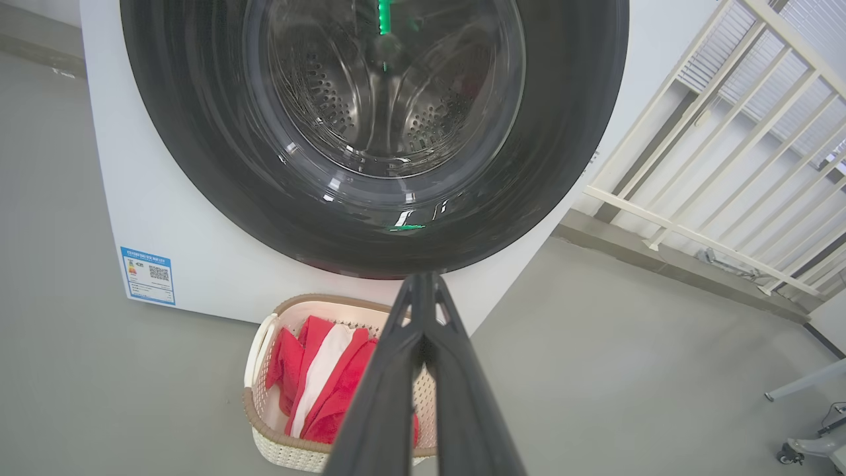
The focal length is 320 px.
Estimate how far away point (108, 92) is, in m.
0.316
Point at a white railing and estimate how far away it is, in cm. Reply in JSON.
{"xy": [724, 166], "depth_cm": 133.6}
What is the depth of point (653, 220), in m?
1.523
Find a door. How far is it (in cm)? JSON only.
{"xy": [568, 133], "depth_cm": 35.6}
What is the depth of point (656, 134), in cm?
139.7
